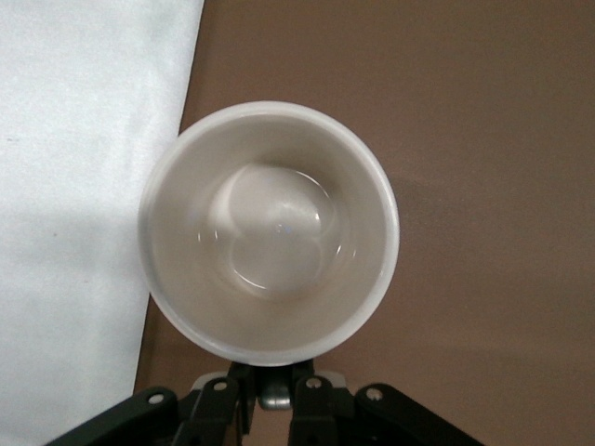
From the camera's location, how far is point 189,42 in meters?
0.211

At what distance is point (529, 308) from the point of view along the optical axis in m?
0.214

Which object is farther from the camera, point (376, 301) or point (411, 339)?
point (411, 339)

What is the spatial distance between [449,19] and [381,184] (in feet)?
0.481

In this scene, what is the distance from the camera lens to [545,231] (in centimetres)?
21.4

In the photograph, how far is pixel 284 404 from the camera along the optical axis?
0.135 metres

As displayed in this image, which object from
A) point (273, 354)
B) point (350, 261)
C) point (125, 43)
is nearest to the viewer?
point (273, 354)

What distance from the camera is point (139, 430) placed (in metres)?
0.099

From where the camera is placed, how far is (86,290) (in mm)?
212

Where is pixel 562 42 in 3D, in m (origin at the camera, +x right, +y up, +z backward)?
(0.157, 0.109, -0.213)

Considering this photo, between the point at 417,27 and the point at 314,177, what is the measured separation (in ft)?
0.375

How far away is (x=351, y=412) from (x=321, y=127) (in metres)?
0.098

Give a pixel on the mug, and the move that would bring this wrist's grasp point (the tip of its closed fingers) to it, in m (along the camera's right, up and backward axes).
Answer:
[271,233], offset (-0.005, 0.055, -0.032)

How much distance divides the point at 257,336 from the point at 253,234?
0.065 metres

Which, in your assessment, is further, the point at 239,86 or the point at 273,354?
the point at 239,86

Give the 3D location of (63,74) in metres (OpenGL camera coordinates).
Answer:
(-0.140, 0.089, -0.211)

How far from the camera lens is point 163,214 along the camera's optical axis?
0.460ft

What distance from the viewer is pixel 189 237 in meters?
0.167
